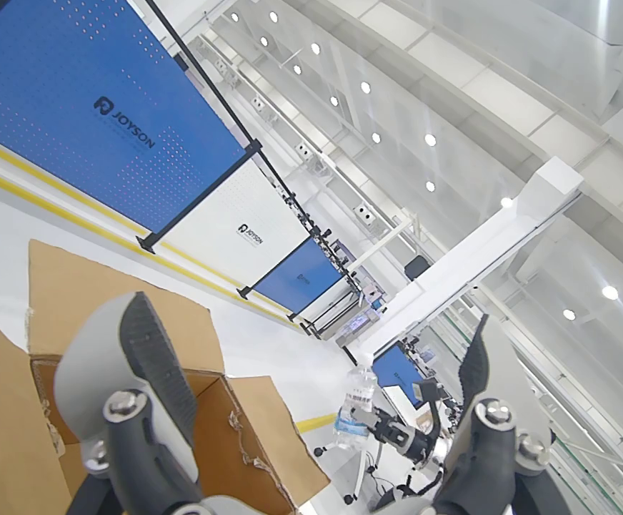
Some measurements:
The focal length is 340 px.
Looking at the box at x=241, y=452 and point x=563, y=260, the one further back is point x=563, y=260.
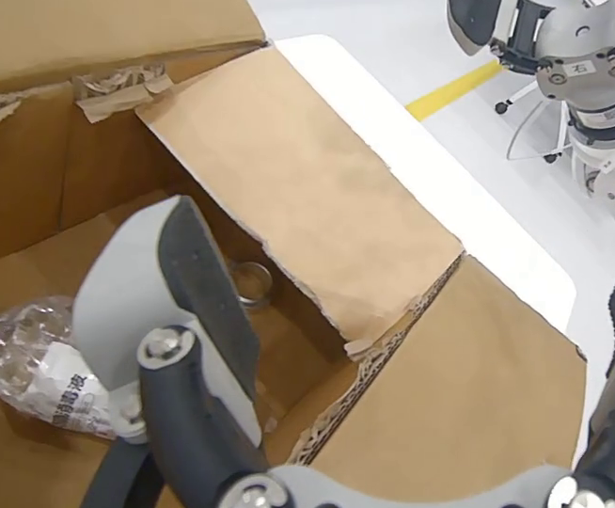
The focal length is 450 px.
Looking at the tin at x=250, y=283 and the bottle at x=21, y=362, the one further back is the tin.
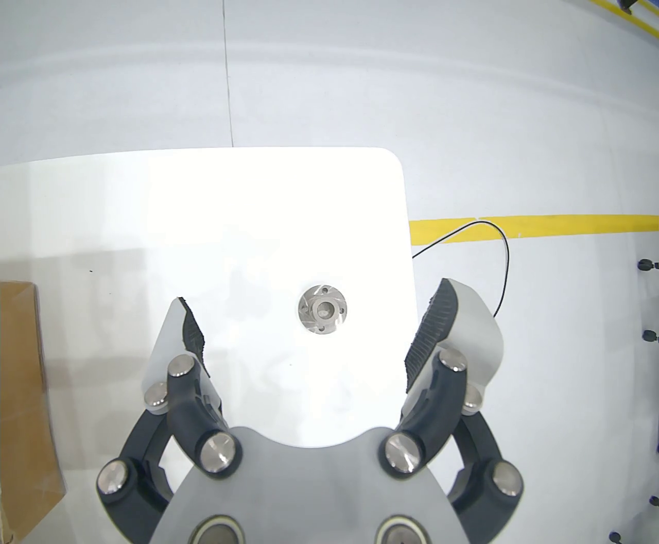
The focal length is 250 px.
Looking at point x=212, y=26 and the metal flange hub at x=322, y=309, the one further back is point x=212, y=26.
